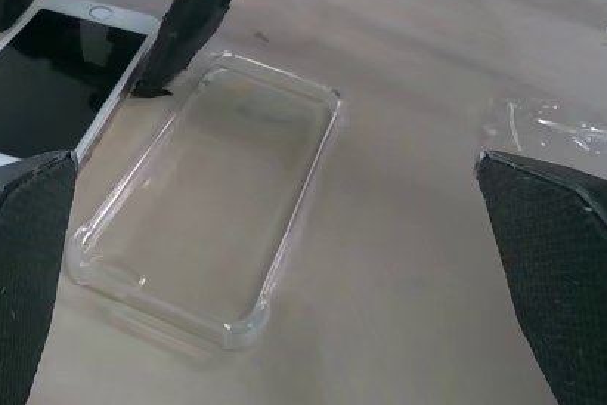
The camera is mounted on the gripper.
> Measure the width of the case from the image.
5.4 centimetres
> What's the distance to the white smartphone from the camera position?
20.7 centimetres
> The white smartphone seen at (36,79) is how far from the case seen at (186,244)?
8.8 centimetres
